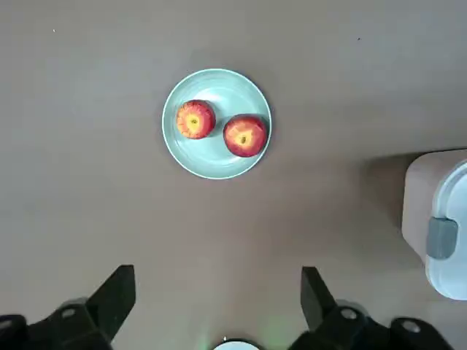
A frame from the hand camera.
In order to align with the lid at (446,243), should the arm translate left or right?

Right.

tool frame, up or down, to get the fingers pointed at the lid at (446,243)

Go down.

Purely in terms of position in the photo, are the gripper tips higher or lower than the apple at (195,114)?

In the photo, the gripper tips appear lower than the apple at (195,114).

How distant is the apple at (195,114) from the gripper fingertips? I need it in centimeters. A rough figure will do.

Looks like 36 cm.

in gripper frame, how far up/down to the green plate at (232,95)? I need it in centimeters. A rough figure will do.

It's 16 cm up.

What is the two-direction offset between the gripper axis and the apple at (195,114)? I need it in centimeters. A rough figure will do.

It's 6 cm left and 12 cm up.

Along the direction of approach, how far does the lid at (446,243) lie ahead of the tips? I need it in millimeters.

248 mm along the approach axis.

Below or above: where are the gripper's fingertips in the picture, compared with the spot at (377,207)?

The gripper's fingertips appear below the spot at (377,207) in the picture.

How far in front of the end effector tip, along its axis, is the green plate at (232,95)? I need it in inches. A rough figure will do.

Approx. 15 in.

